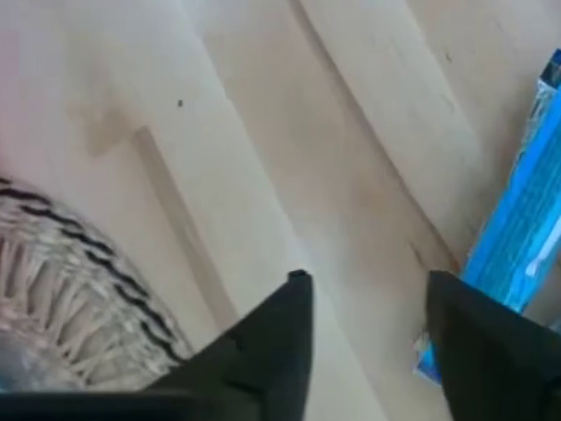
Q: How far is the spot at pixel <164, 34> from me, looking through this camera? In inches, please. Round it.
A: 9
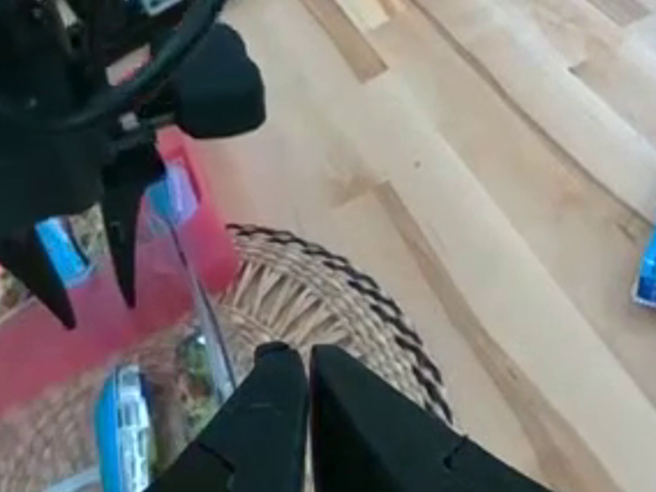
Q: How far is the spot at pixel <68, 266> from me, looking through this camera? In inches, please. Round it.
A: 19
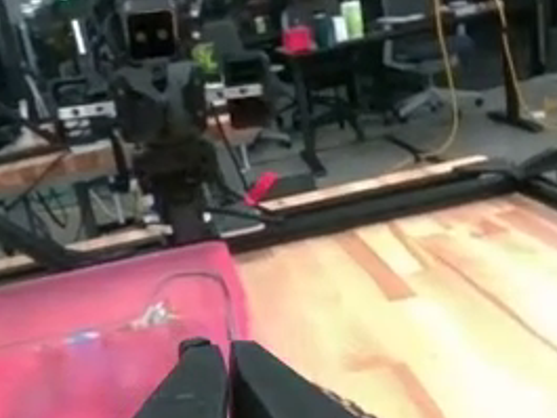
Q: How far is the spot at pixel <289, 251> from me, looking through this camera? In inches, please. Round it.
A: 29
